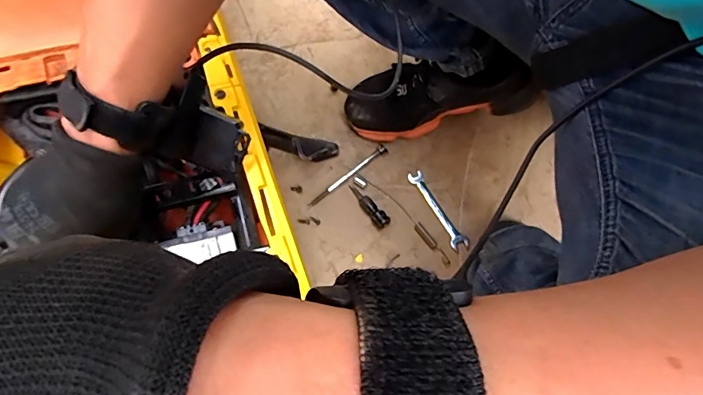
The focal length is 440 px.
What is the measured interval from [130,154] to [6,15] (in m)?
0.19

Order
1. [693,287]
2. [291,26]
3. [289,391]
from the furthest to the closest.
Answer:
[291,26]
[693,287]
[289,391]

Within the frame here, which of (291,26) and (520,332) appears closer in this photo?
(520,332)

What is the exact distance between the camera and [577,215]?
0.924ft

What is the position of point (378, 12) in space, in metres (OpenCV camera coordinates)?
(0.030, -0.209, 0.501)

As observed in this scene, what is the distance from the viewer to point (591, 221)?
254mm

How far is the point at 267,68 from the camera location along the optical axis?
2.253ft

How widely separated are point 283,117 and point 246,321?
0.61 metres

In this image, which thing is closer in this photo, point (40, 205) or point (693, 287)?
point (693, 287)

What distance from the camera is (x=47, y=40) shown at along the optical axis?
38.4 cm

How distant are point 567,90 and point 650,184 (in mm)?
145

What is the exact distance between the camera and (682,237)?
191 millimetres

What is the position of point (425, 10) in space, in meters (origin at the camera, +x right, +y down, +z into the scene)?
(0.081, -0.203, 0.480)

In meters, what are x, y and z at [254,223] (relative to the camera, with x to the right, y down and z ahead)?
(-0.091, 0.025, 0.417)

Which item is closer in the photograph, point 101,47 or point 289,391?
point 289,391

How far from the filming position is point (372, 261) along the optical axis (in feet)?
1.99

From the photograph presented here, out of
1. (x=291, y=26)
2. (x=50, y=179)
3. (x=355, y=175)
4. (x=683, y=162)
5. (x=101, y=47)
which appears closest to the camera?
(x=683, y=162)

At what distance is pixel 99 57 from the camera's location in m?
0.26

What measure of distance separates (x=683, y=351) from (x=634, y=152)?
0.23 m

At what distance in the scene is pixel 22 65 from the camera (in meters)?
0.39

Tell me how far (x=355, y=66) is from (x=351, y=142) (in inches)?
5.00

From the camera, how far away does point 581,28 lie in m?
0.34

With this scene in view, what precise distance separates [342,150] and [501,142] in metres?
0.24
